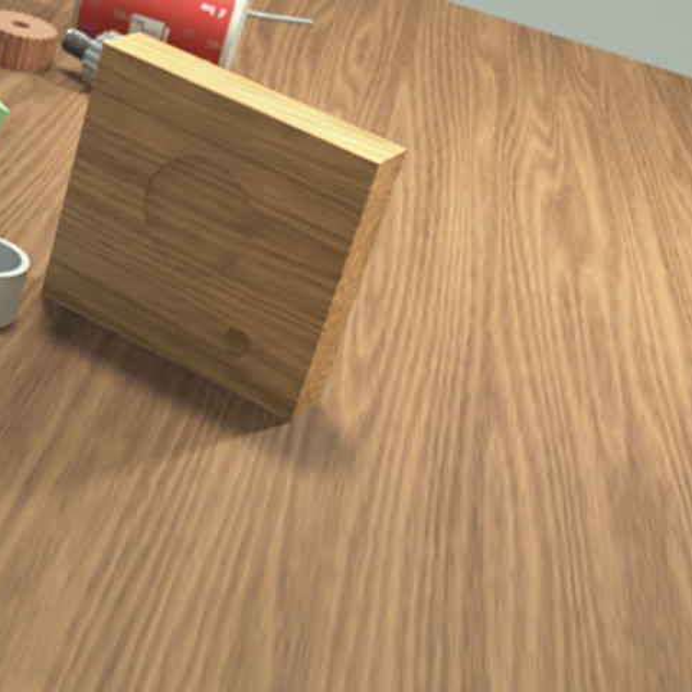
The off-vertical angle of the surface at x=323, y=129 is 89 degrees.
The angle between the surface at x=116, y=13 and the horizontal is 87 degrees.
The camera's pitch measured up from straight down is 65 degrees.
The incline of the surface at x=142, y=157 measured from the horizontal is 90 degrees.
